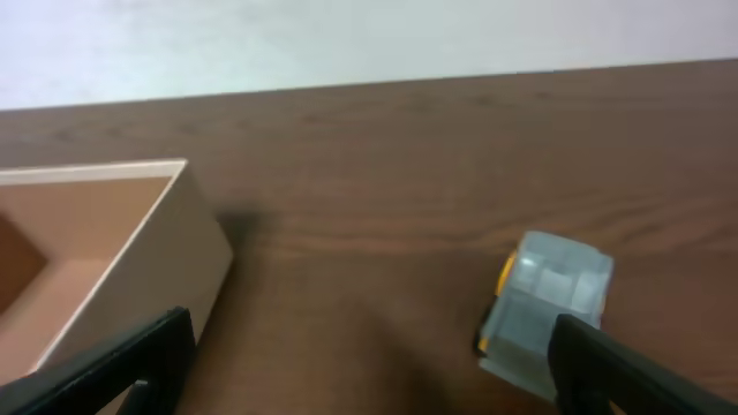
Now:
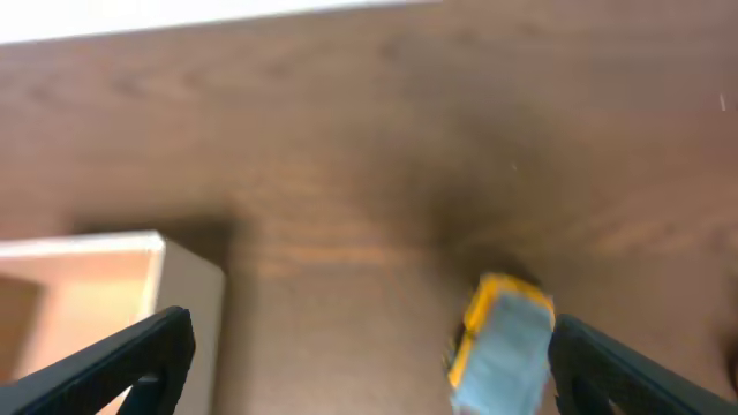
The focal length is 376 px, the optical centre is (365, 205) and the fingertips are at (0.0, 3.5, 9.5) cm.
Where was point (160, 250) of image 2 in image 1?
[182, 173]
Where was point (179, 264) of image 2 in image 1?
[192, 200]
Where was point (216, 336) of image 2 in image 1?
[211, 304]
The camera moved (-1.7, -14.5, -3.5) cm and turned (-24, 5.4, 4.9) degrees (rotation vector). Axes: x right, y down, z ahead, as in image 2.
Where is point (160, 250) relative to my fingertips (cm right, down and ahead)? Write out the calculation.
Same point in image 1: (182, 173)
Lens distortion: small
Without the rotation = (182, 173) rotated by (24, -5.4, -4.9) degrees = (97, 12)
Shift in y = 12 - 250 = -238 px
Pixels from centre = 12 - 205 = -193 px
Depth = (focal length · move down - pixels from centre · move ahead) / shift = (376 · (-14.5) - (-193) · (-3.5)) / (-238) = (-5452 - 675.5) / (-238) = -6127.5 / (-238) = 25.7 cm
Right of the camera = (x - centre x) · depth / focal length = (160 - 365) · 25.7 / 376 = -14.0 cm
Down from the camera = (y - centre y) · depth / focal length = (250 - 205) · 25.7 / 376 = 3.1 cm
From the fingertips = (right, down, depth) - fingertips = (-14.0, 3.1, 25.7) - (0.0, 3.5, 9.5) = (-14.0, -0.4, 16.2) cm
Between the fingers? no
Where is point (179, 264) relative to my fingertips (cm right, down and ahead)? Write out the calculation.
Same point in image 1: (192, 200)
Lens distortion: small
Without the rotation = (192, 200) rotated by (24, -5.4, -4.9) degrees = (120, 47)
Shift in y = 47 - 264 = -217 px
Pixels from centre = 47 - 205 = -158 px
Depth = (focal length · move down - pixels from centre · move ahead) / shift = (376 · (-14.5) - (-158) · (-3.5)) / (-217) = (-5452 - 553) / (-217) = -6005 / (-217) = 27.7 cm
Right of the camera ≈ -13.8 cm
Down from the camera ≈ 4.3 cm
From the fingertips = (right, down, depth) - fingertips = (-13.8, 4.3, 27.7) - (0.0, 3.5, 9.5) = (-13.8, 0.8, 18.2) cm
Between the fingers? no
